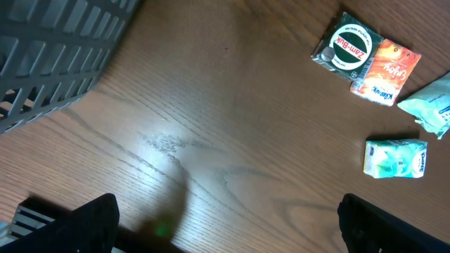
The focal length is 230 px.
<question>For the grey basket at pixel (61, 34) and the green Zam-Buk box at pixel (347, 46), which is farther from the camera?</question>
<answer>the green Zam-Buk box</answer>
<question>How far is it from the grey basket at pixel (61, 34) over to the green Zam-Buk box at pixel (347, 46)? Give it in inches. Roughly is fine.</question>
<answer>12 in</answer>
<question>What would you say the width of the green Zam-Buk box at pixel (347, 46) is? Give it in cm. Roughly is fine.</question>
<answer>7 cm</answer>
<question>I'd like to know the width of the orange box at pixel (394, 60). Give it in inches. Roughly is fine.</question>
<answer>2 in</answer>
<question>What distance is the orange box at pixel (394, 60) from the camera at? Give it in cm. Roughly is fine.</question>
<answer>29 cm</answer>
